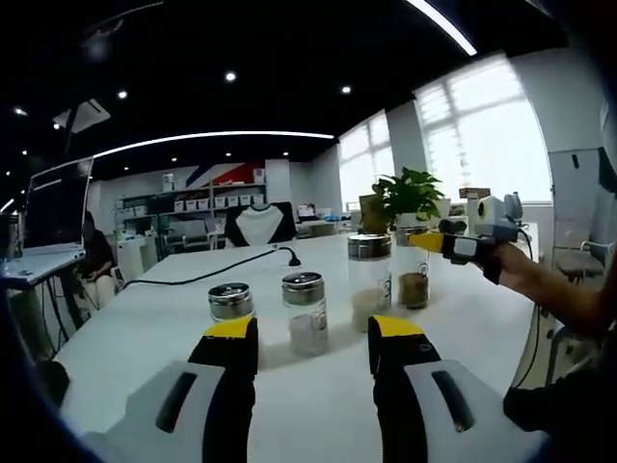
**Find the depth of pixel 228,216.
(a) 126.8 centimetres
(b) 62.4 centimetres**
a

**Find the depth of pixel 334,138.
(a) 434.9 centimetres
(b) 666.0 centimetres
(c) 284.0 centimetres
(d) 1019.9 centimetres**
a

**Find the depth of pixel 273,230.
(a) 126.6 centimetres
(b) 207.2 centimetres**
a

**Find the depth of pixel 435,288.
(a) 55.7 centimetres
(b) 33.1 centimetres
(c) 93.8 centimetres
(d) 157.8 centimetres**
b

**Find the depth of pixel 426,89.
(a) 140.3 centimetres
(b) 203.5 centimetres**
b

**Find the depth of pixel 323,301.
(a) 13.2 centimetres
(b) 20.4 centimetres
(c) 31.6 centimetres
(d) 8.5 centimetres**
b

